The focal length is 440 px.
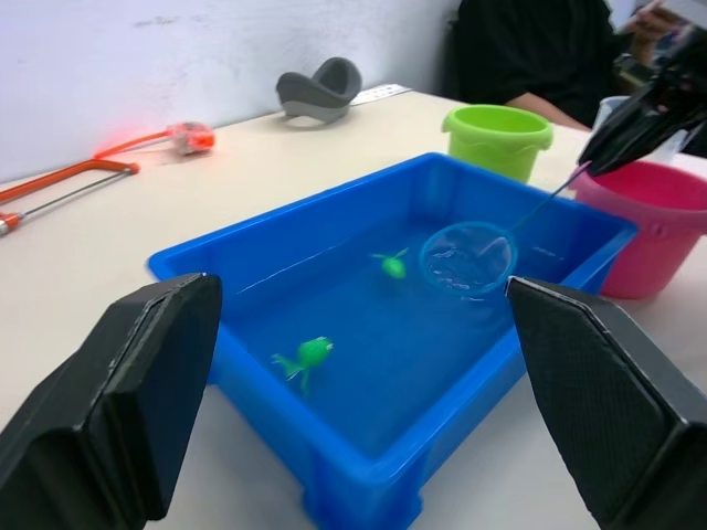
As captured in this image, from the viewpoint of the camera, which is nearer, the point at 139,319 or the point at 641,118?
the point at 139,319

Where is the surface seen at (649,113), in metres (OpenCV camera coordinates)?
(0.210, -0.104, 0.301)

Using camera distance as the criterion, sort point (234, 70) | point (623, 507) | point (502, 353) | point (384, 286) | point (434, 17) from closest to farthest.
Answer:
point (623, 507), point (502, 353), point (384, 286), point (234, 70), point (434, 17)

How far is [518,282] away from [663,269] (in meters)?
0.320

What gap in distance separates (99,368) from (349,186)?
1.025ft

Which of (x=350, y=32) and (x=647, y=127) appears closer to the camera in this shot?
(x=647, y=127)

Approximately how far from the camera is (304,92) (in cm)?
72.2

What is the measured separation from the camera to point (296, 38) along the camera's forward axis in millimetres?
798

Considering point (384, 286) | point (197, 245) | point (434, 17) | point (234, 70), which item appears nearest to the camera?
point (197, 245)

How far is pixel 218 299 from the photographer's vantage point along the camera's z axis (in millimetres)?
99

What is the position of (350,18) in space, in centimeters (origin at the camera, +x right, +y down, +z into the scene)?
(0.4, -48.4, 86.1)

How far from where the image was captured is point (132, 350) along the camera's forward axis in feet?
0.206

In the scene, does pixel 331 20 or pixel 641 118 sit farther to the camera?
pixel 331 20

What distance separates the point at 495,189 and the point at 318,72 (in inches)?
22.28

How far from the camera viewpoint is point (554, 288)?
0.083 metres

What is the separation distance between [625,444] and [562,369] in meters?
0.017

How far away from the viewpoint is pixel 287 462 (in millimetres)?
229

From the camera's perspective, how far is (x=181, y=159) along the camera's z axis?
0.631 m

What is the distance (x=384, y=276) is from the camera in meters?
0.375

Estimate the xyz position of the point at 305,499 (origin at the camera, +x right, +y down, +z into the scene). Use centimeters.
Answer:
(-2.1, 11.8, 21.5)

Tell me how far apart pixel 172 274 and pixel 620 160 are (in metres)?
0.330

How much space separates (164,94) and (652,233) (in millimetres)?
658

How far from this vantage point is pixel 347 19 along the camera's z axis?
0.859 metres
